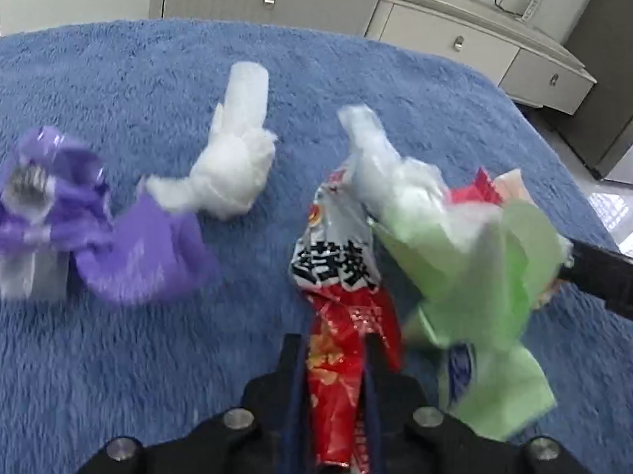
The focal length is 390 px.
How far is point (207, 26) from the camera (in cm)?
25.2
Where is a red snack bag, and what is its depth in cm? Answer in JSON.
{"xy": [333, 267], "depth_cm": 12.4}
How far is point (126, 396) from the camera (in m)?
0.10
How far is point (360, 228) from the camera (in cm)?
13.2
